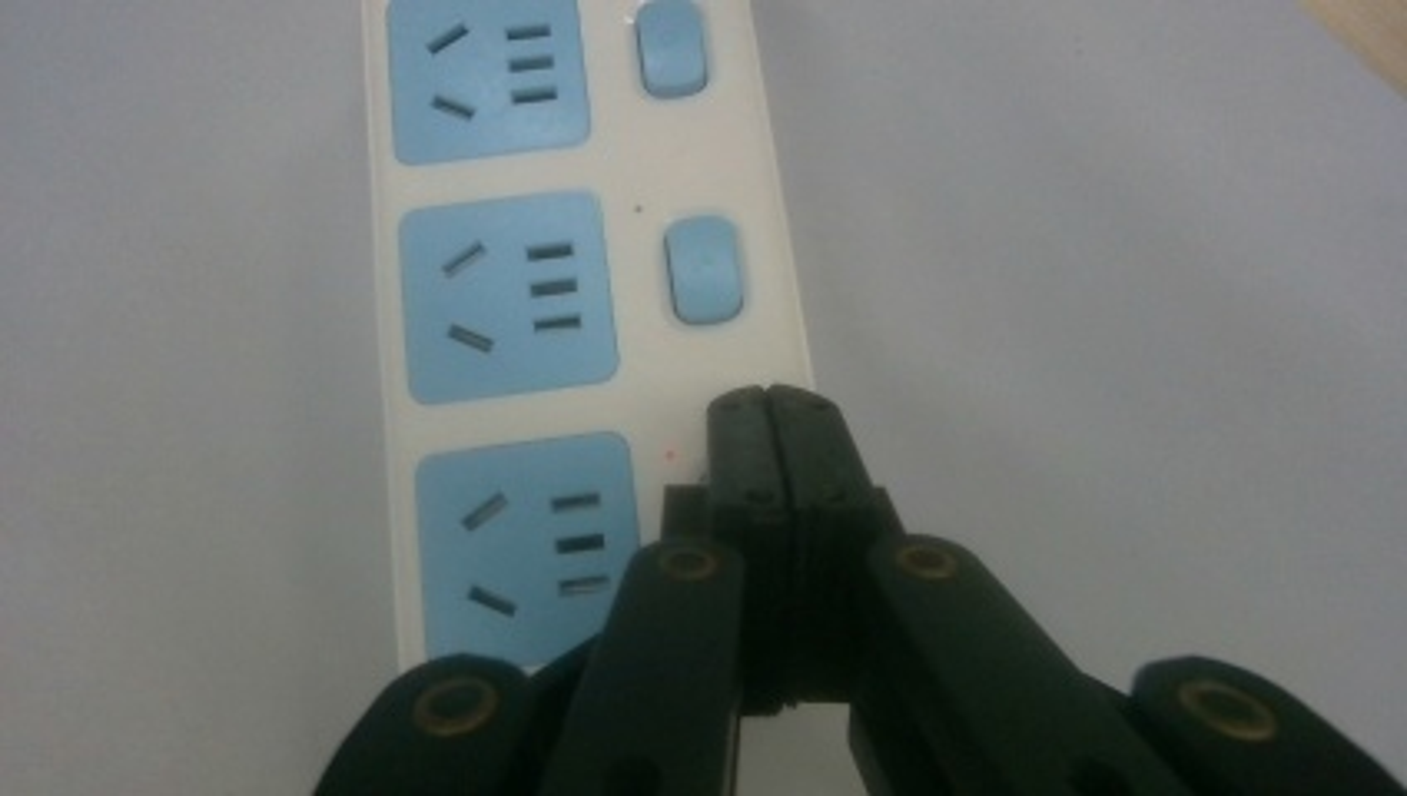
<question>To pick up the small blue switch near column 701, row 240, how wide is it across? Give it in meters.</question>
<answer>0.011 meters</answer>
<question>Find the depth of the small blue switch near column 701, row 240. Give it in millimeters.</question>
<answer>121 millimeters</answer>
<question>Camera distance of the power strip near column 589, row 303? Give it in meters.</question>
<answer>0.120 meters</answer>
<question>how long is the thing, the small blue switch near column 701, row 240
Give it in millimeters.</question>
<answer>18 millimeters</answer>
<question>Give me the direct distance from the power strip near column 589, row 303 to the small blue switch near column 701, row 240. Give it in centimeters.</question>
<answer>2.2 centimeters</answer>
